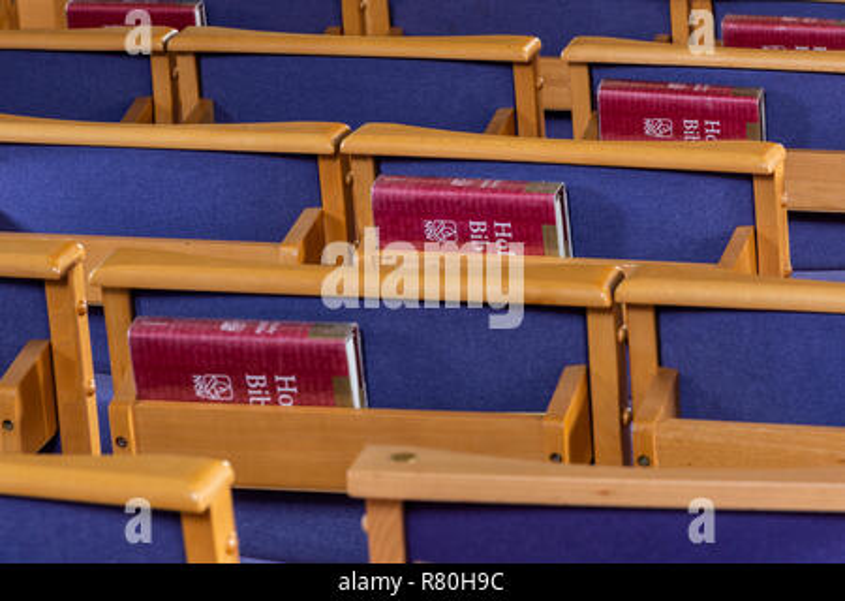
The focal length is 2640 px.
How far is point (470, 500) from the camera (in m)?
2.011
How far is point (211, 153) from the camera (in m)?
2.940
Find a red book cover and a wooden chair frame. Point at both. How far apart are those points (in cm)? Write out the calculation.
Red book cover: at (246, 361), depth: about 245.6 cm
Wooden chair frame: at (350, 431), depth: about 248.0 cm
Offset in the image plane: about 11.6 cm
Depth offset = 248.0 - 245.6 = 2.4 cm
Straight-line distance = sqrt(offset in the image plane^2 + depth offset^2) = sqrt(11.6^2 + 2.4^2) = 11.8 cm
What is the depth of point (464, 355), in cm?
248.3
